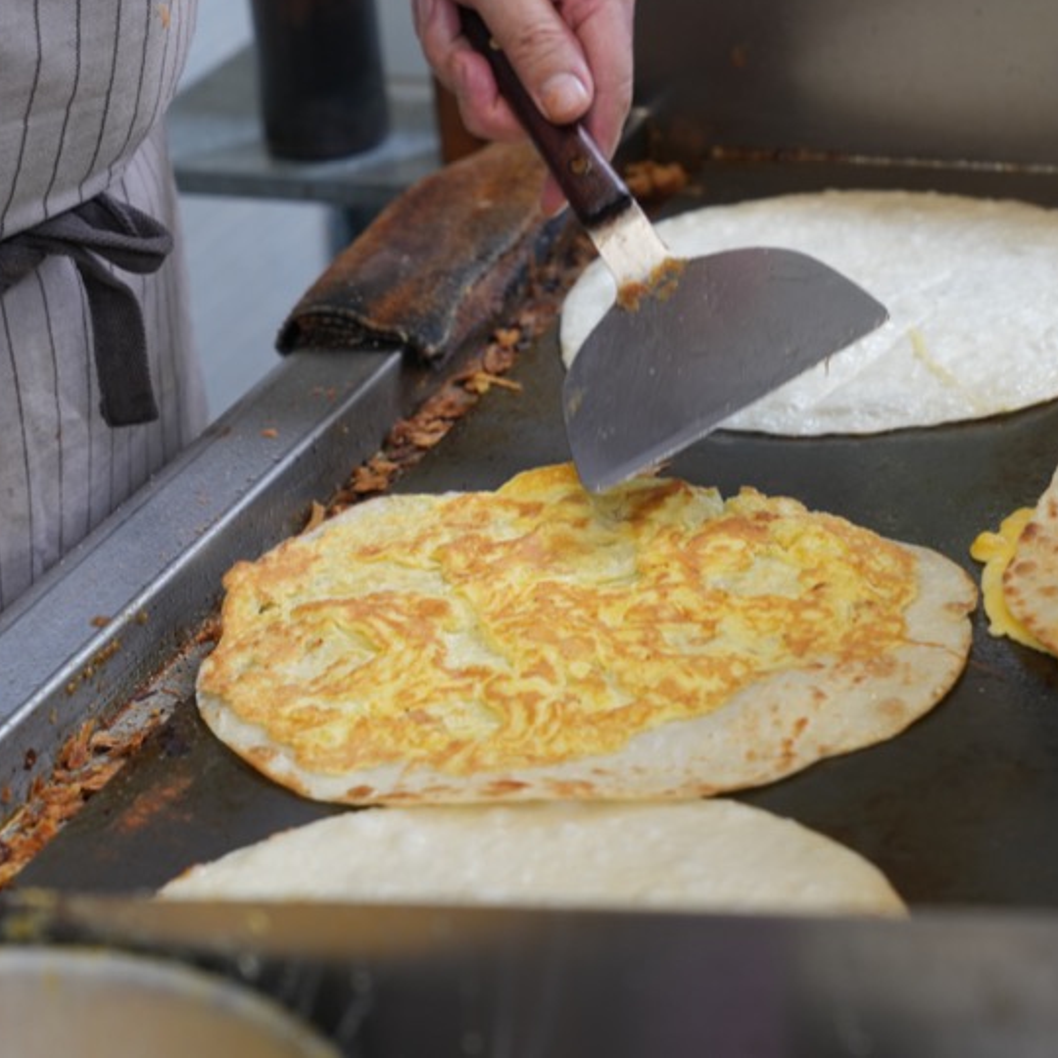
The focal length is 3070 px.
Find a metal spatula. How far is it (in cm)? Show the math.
Pixel: (673, 314)
Opposite edges: (461, 16), (747, 404)
Apparent size = sqrt((747 - 461)^2 + (404 - 16)^2) = 482 px
True size ≈ 17.1 cm
Distance = focal length * true size / apparent size = 3070 * 17.1 / 482 = 108.9 cm
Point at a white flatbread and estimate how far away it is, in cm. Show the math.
Pixel: (553, 859)
Opposite edges: (171, 882), (888, 882)
Apparent size = 888 - 171 = 717 px
True size ≈ 21.8 cm
Distance = focal length * true size / apparent size = 3070 * 21.8 / 717 = 93.3 cm
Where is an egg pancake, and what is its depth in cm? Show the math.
Pixel: (578, 641)
Opposite edges: (202, 665), (966, 624)
Apparent size = sqrt((966 - 202)^2 + (665 - 624)^2) = 765 px
True size ≈ 25.6 cm
Distance = focal length * true size / apparent size = 3070 * 25.6 / 765 = 102.7 cm
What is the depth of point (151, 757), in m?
0.995
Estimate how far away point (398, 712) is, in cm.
100.2
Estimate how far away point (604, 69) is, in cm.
114.1
